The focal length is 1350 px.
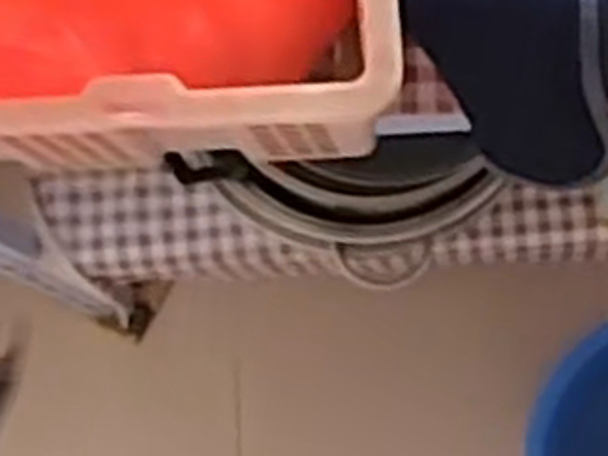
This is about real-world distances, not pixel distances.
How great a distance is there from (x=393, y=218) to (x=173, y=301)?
1.670 feet

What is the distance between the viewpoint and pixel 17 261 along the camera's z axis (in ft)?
3.965

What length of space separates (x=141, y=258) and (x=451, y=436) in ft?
1.533

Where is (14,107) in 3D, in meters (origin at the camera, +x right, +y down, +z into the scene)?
(-0.129, -0.054, 0.628)

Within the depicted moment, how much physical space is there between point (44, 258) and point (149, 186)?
0.115 meters

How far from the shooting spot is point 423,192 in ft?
3.346

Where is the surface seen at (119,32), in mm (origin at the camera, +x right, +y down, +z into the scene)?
(-84, -90, 638)

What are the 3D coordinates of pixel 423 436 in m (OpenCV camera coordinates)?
(0.132, 0.232, 1.498)

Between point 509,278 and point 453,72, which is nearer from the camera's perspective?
point 453,72

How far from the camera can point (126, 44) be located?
0.642 m

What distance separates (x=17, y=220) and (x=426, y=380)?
0.523m

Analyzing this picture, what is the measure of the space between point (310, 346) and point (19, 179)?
0.437 meters

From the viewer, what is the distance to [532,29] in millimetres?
606

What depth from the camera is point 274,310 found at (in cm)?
148.9

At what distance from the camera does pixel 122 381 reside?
1483mm

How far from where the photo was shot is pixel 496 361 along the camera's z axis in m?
1.502

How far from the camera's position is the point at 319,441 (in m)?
1.486

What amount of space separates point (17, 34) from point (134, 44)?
0.053m

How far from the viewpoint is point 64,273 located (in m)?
1.263
